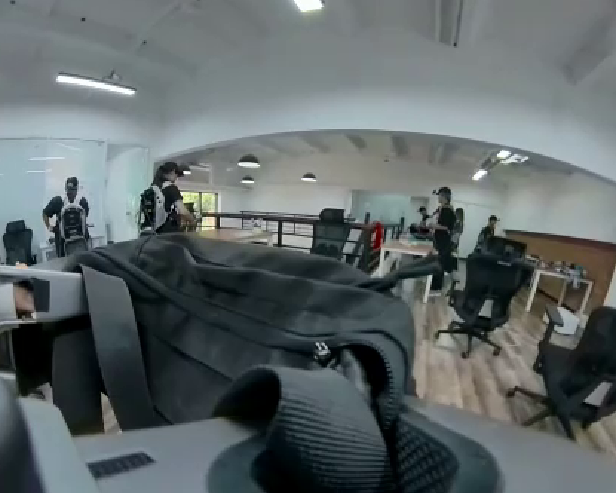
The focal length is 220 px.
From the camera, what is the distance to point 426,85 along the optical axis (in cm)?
220.5

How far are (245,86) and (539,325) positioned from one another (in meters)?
5.69

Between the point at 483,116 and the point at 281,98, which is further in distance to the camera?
the point at 281,98

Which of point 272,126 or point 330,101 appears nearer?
point 330,101

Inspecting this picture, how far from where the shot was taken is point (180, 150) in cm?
410.8

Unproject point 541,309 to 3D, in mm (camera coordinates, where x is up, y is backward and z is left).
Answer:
(-975, -2455, -4009)

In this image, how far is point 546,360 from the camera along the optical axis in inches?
27.06

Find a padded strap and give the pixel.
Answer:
[318,459]

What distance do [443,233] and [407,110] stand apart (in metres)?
1.80

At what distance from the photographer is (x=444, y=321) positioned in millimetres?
2192

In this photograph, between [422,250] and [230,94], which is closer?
[422,250]

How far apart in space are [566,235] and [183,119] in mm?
7656

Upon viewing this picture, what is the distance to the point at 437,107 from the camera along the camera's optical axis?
7.126 ft

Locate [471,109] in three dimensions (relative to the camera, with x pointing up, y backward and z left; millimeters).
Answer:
(1689, -1991, -1750)

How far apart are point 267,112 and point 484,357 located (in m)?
4.07

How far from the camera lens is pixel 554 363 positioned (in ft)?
2.10

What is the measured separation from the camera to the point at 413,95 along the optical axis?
2.29 meters

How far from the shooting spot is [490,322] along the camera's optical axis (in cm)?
134.7
